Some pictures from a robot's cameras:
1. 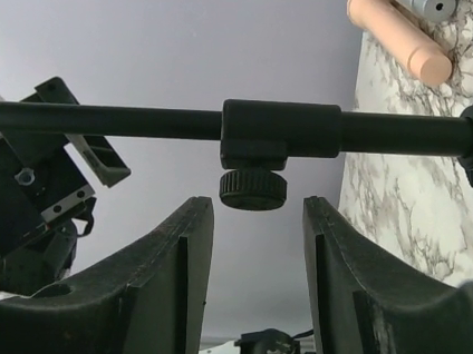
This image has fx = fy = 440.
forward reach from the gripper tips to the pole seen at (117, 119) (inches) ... 0.9
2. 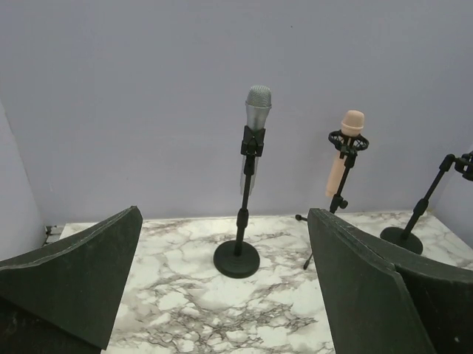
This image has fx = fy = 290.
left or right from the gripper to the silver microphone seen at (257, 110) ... right
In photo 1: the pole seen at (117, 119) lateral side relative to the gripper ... left
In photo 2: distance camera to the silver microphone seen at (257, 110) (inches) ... 20.6
